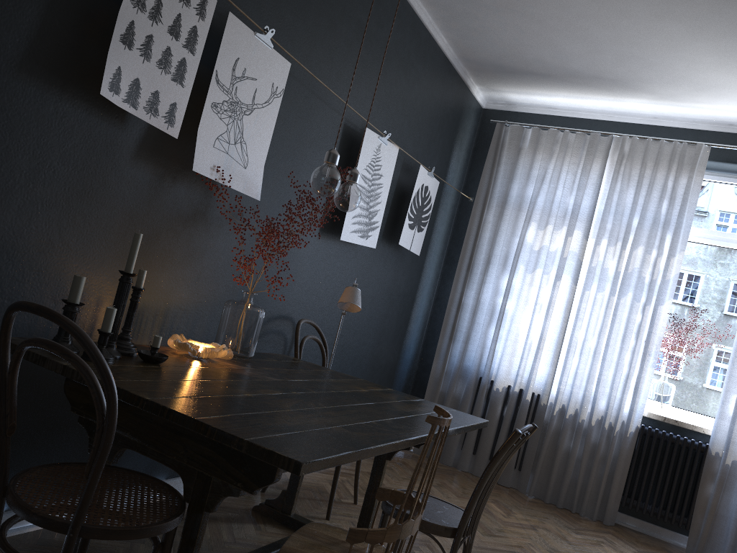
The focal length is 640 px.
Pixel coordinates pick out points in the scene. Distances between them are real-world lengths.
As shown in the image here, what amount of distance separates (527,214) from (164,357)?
3534 millimetres

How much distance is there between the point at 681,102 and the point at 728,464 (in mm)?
2480

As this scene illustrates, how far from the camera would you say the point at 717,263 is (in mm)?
4753

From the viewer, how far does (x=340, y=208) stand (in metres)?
2.54

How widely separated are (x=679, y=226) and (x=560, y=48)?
151 cm

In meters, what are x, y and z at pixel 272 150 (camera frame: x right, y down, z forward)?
(-0.46, -0.66, 3.08)

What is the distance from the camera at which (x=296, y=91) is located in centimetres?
315

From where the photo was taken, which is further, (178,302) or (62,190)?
(178,302)

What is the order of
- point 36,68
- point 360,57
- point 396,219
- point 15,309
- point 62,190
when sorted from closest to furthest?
point 15,309, point 36,68, point 62,190, point 360,57, point 396,219

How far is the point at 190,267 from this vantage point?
9.07 feet

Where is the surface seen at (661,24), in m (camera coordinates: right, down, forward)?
(1.63, -1.46, 3.54)

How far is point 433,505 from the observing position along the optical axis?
2.48 metres

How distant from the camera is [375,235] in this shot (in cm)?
403

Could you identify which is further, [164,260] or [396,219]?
[396,219]

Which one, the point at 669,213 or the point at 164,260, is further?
the point at 669,213

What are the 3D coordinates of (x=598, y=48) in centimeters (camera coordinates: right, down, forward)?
(144, -150, 401)

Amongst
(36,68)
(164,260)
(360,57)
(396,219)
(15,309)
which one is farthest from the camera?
(396,219)

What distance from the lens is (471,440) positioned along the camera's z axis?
4968mm

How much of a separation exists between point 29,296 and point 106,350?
412 millimetres

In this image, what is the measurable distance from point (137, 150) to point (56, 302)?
623mm

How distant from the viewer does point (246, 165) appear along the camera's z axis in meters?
2.79

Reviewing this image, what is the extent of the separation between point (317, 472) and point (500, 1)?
9.93 ft

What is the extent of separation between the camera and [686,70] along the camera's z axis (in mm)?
4003
